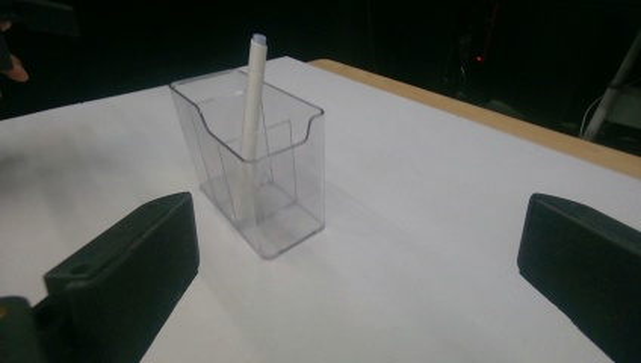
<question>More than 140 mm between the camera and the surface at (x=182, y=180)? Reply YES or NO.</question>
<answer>YES</answer>
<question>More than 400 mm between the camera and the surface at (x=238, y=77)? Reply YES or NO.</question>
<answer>NO</answer>
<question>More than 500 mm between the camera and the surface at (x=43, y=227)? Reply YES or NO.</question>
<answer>NO</answer>
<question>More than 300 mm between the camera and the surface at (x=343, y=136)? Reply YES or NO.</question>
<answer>YES</answer>
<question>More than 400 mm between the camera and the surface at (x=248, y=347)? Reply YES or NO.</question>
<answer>NO</answer>
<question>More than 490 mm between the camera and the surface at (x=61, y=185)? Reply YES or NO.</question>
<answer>NO</answer>
